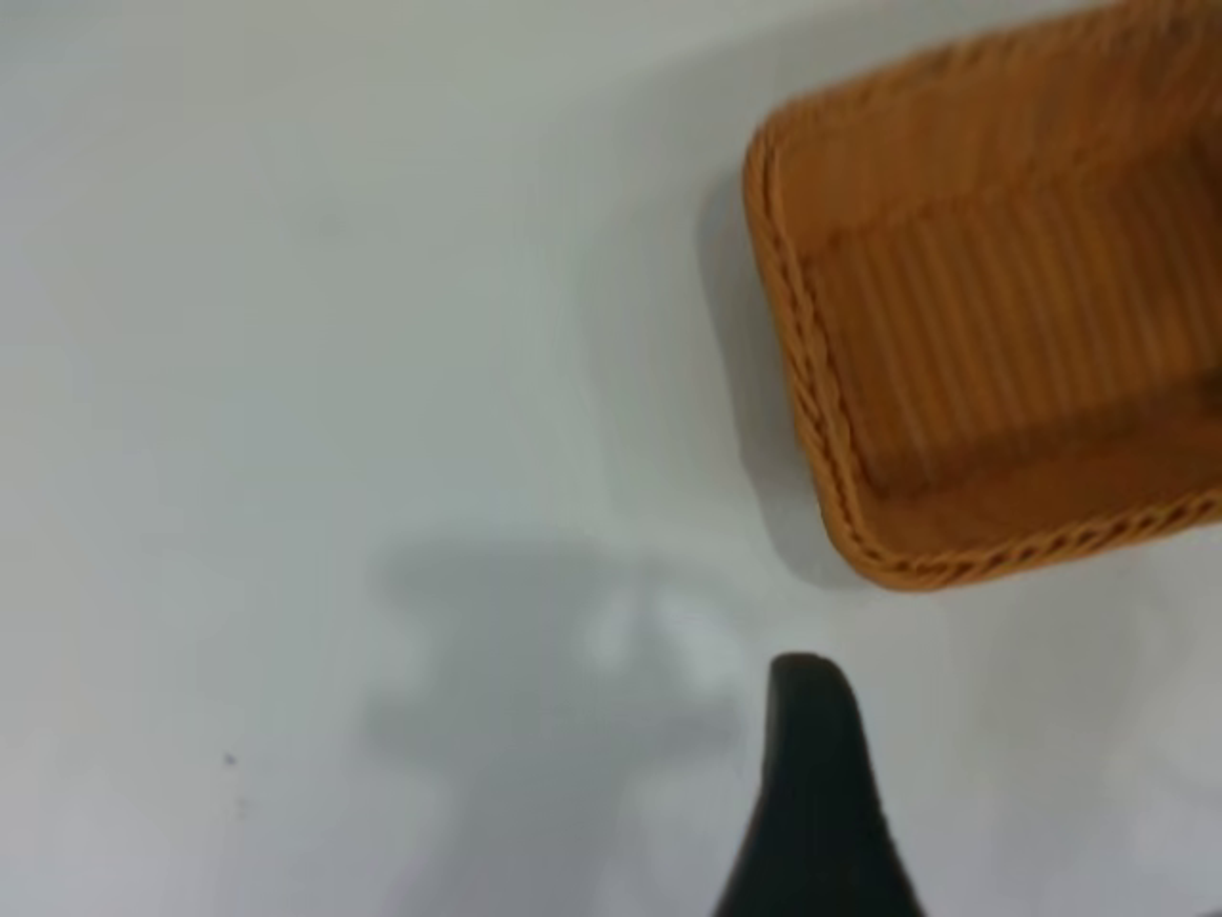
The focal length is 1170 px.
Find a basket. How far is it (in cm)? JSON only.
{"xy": [986, 218], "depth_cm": 54.6}
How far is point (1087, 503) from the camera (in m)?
0.478
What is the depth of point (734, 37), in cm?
56.0
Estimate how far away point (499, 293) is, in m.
0.543
